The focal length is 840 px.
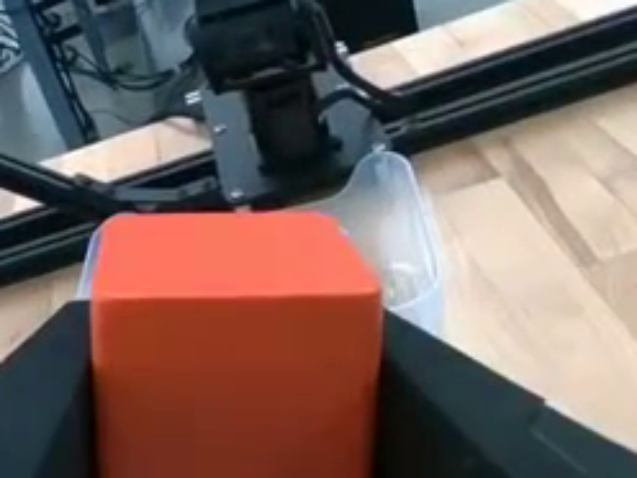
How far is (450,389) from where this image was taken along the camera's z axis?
0.277ft

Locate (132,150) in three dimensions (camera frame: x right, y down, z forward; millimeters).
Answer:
(-171, -81, 745)

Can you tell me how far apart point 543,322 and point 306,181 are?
0.19m

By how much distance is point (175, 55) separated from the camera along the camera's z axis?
2.60 metres

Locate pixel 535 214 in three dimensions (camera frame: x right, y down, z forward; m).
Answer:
(0.131, -0.016, 0.557)

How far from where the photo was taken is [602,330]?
0.47 metres

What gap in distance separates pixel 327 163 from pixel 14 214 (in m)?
0.27

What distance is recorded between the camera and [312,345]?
8.6 centimetres

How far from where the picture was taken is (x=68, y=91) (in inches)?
73.23

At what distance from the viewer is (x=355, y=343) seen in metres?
0.09

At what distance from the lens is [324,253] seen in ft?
0.32

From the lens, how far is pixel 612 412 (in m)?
0.43

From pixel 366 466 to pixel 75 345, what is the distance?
1.33 inches

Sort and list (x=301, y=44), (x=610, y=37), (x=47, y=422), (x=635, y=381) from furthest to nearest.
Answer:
1. (x=610, y=37)
2. (x=301, y=44)
3. (x=635, y=381)
4. (x=47, y=422)

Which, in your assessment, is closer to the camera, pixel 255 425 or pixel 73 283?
pixel 255 425

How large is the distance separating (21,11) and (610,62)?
1.45 m

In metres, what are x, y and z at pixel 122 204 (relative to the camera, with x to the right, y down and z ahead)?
(-0.147, -0.026, 0.607)

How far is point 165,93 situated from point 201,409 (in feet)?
7.86

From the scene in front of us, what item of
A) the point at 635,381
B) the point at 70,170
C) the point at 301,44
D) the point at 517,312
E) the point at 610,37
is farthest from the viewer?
the point at 70,170

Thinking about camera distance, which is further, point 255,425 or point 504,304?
point 504,304

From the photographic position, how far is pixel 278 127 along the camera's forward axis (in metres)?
0.60

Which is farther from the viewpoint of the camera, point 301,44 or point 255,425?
point 301,44

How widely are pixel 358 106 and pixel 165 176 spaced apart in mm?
160
